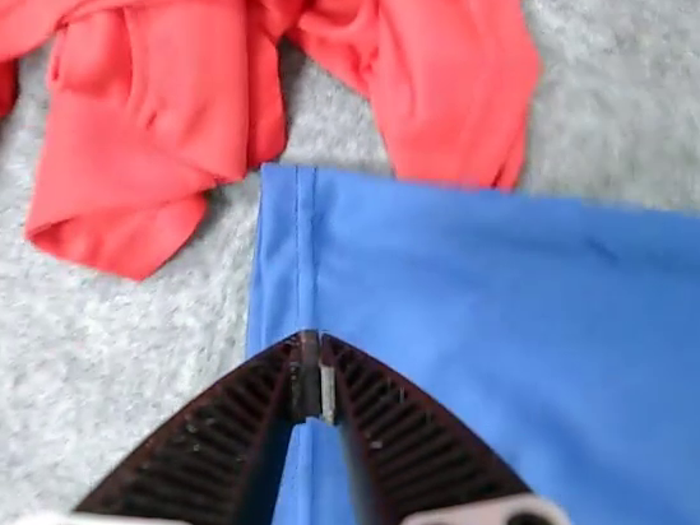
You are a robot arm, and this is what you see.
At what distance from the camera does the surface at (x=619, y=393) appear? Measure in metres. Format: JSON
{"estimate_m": 0.207}
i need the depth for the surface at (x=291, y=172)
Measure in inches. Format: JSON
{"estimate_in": 7.6}
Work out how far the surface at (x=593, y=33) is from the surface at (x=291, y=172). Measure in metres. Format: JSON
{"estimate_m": 0.108}
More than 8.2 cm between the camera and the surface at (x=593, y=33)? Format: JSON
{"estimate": true}
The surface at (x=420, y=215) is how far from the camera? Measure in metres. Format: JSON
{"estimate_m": 0.196}
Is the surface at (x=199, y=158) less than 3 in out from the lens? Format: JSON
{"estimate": false}
